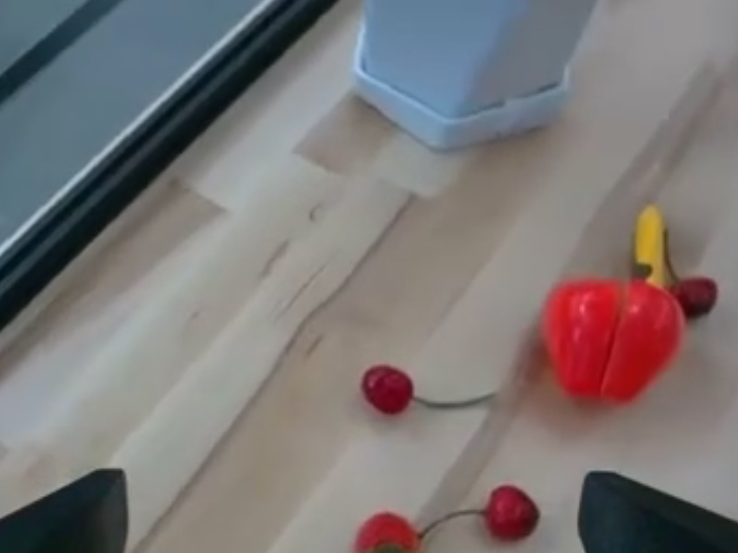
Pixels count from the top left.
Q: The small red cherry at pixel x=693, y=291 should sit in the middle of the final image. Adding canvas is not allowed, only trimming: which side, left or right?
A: left
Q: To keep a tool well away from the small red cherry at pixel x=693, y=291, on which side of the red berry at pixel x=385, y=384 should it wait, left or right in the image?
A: left
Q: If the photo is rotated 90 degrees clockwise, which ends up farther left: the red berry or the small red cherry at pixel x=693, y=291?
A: the red berry
